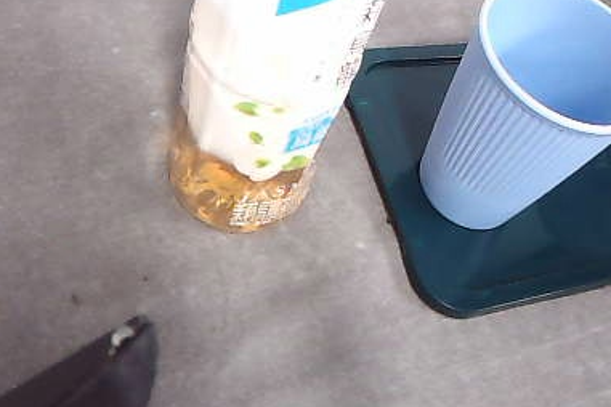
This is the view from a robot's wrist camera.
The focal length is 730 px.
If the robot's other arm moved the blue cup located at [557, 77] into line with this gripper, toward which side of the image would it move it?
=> left
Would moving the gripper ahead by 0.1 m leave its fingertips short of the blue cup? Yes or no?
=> yes
